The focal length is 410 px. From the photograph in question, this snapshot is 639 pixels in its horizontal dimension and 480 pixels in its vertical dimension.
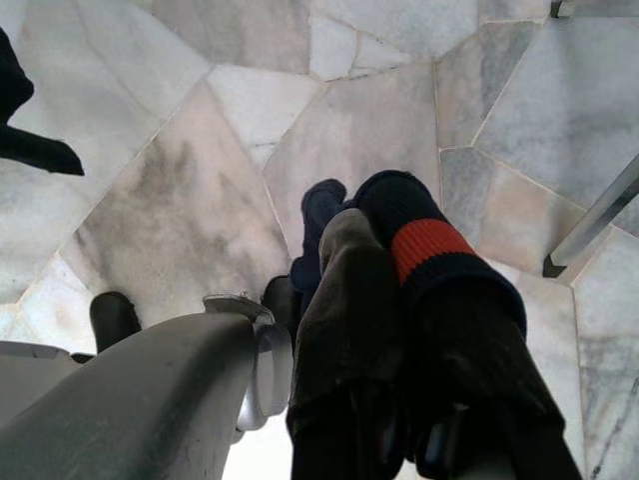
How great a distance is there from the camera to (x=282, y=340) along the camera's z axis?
1.143 feet

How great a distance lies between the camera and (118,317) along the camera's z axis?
62.2cm

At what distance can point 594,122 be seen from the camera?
63.2 cm

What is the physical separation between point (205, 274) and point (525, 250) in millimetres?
504

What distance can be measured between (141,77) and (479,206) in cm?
58.5

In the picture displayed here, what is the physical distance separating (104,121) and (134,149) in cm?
7.0

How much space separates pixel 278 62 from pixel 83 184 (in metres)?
0.37

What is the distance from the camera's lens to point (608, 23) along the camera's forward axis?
638 millimetres

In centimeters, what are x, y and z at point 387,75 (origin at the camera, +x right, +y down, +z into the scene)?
(10.5, -25.4, 64.7)

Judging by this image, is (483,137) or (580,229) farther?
(483,137)

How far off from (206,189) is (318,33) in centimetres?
31.0

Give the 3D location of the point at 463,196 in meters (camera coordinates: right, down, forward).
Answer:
(0.222, -0.060, 0.635)

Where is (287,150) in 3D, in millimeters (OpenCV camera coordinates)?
(-56, -134, 648)

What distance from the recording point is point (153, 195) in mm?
652

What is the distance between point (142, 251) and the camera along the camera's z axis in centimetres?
64.9

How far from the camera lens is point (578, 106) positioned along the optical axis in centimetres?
63.4

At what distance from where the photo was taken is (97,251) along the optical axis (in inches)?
25.69

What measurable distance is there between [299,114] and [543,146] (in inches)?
15.27

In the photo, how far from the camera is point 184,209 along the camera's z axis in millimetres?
650

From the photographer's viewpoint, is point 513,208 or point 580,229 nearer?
point 580,229

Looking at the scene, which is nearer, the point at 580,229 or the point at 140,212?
the point at 580,229
